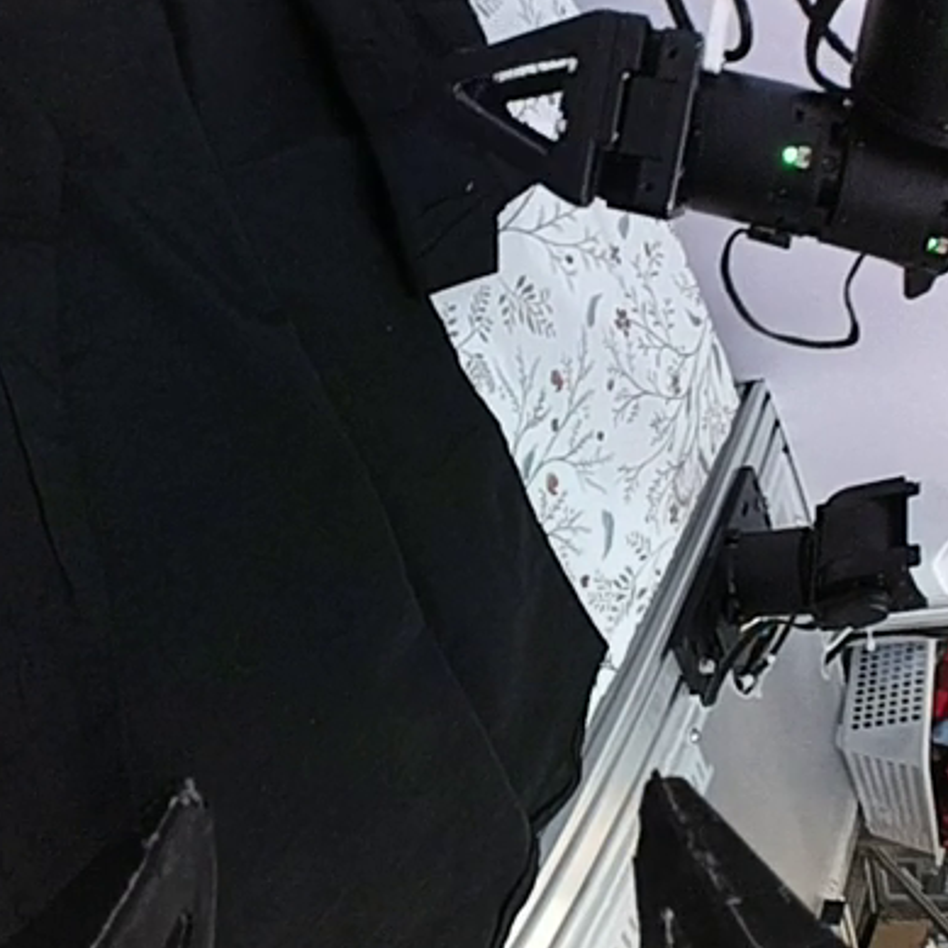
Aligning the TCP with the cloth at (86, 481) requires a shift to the left.
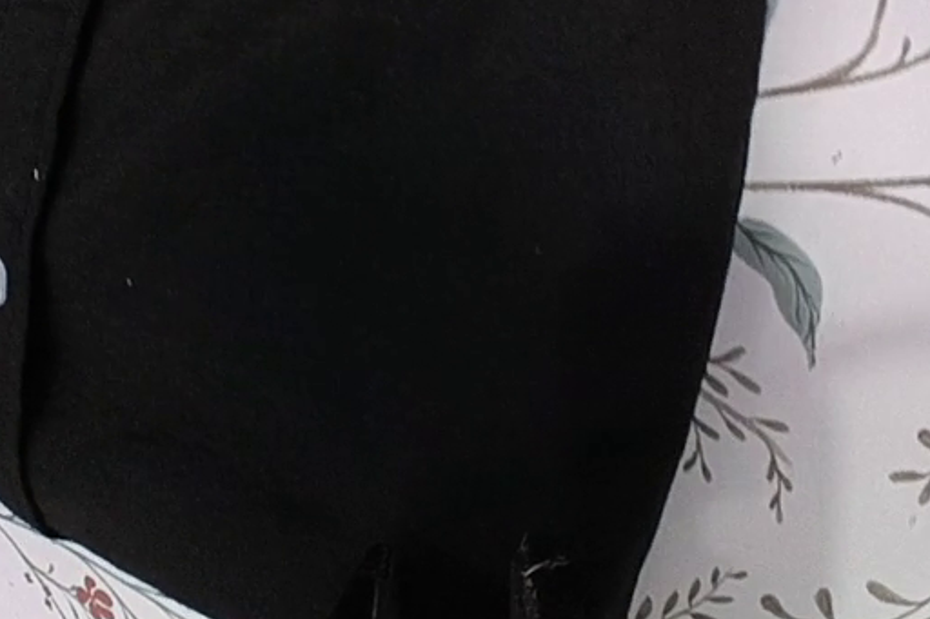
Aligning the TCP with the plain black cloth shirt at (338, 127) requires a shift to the left.
